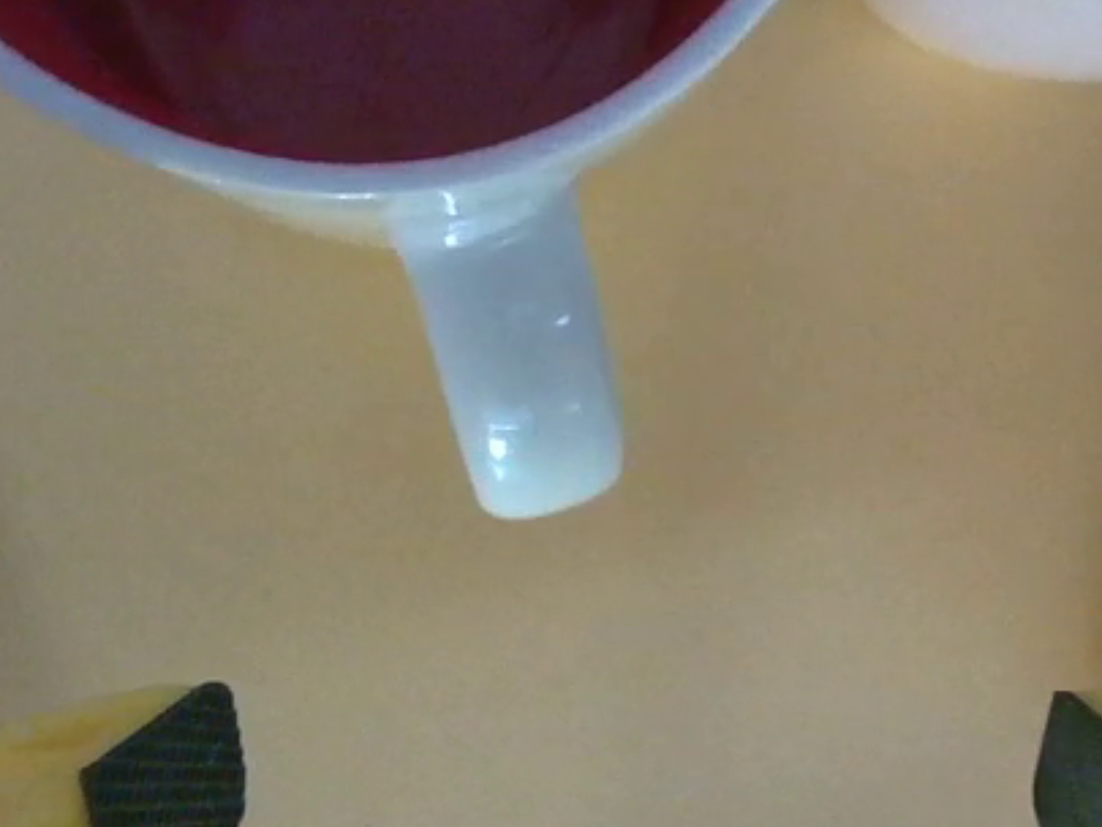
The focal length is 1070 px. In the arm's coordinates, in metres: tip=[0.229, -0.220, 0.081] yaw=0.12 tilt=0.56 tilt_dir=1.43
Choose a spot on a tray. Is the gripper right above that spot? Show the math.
Tray: pixel (842, 507)
Going straight down, the gripper lands at: (565, 555)
Offset right in the image ≈ 0.043 m
Offset up in the image ≈ 0.007 m
Image right, in the arm's axes = (cos(yaw), sin(yaw)) = (cos(0.12), sin(0.12)) = (0.993, 0.120)
Image up, in the arm's axes = (-sin(yaw), cos(yaw)) = (-0.120, 0.993)
Move = offset right × image right + offset up × image up = 0.043 × (0.993, 0.120) + 0.007 × (-0.120, 0.993) = (0.042, 0.012) m
Target = tip + move = (0.229, -0.220) + (0.042, 0.012) = (0.271, -0.208) m
Length of the move = √(0.042² + 0.012²) = 0.044 m
Lined up (within 0.02 m)? 0.044 ≥ 0.02, so no
